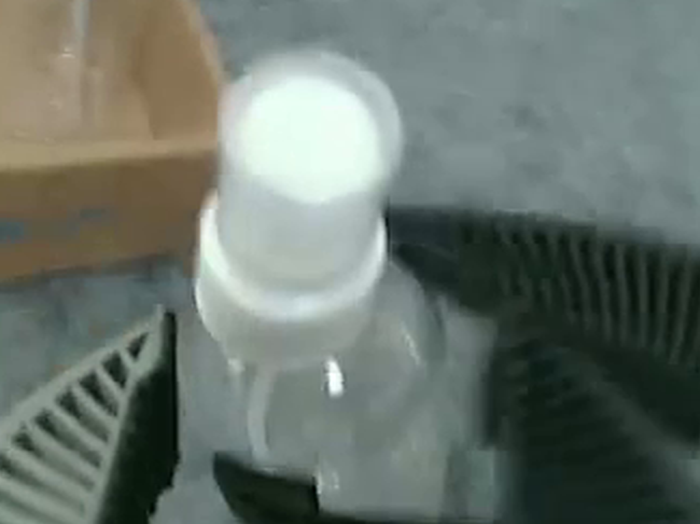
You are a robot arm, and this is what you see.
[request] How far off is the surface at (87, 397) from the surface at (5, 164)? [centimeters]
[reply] 16.0 cm
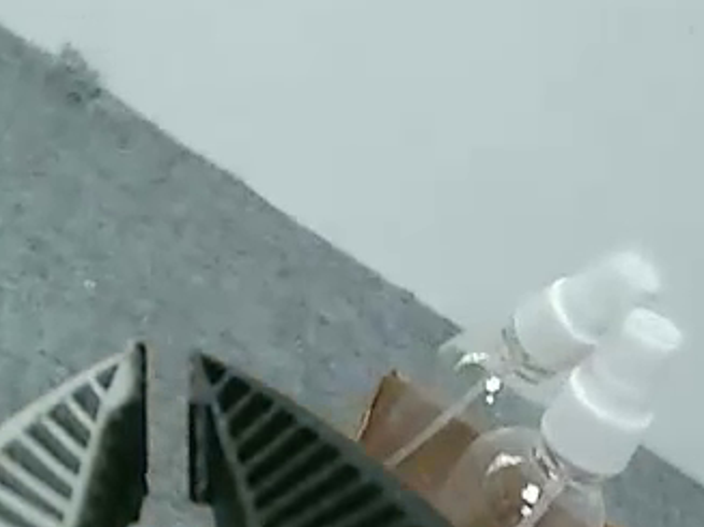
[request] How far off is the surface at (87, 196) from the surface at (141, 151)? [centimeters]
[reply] 5.9 cm
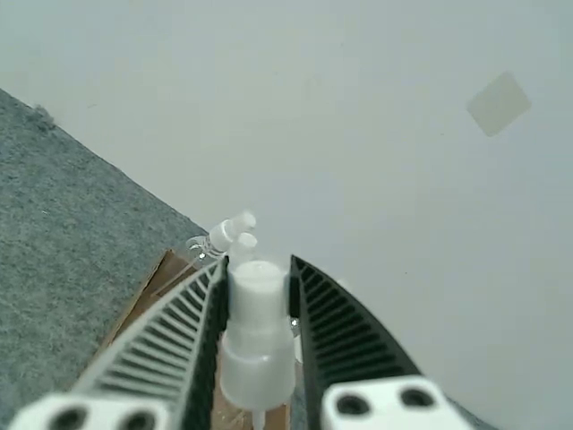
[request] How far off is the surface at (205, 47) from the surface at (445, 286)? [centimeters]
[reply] 46.6 cm
